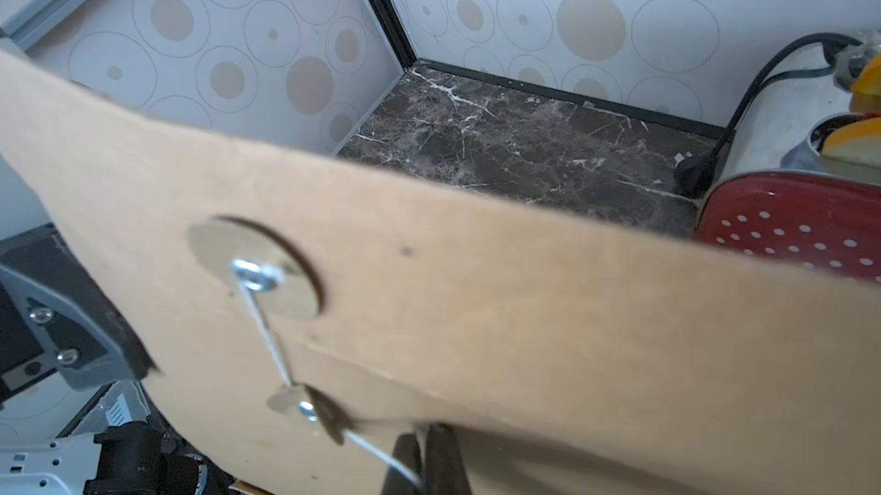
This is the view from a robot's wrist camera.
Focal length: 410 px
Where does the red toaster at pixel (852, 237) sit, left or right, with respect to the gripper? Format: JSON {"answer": "right"}
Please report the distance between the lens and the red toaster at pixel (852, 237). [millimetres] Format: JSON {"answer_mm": 269}
